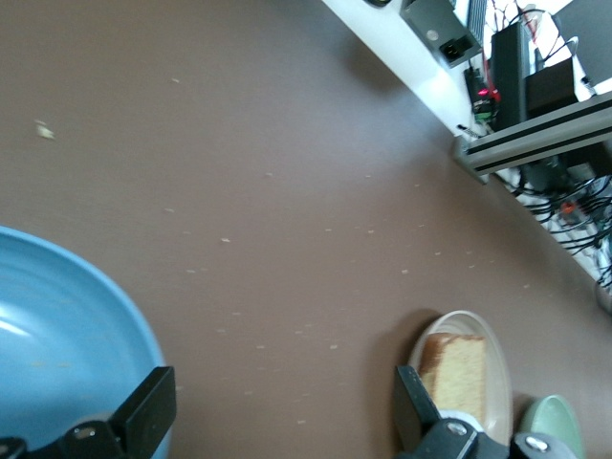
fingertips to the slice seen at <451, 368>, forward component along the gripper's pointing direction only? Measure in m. around 0.184 m
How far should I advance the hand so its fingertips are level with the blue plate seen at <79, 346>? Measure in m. around 0.026 m
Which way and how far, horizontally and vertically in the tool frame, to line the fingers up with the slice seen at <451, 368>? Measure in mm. 147 mm to the right and 84 mm down
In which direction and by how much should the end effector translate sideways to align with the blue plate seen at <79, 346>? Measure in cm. 10.9 cm to the left
